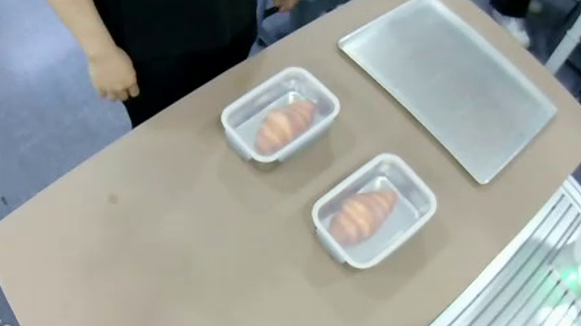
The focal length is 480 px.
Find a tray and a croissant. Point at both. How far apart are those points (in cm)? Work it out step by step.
Tray: at (460, 88), depth ≈ 87.0 cm
Croissant: at (364, 210), depth ≈ 75.0 cm
Difference across the image ≈ 36.1 cm
Depth difference = 87.0 - 75.0 = 12.0 cm
Total distance = sqrt(difference across the image^2 + depth difference^2) = sqrt(36.1^2 + 12.0^2) = 38.0 cm
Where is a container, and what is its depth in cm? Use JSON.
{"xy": [385, 174], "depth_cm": 78.7}
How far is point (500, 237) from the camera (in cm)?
75.7
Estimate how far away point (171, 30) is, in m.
0.82
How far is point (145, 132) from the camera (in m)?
0.87
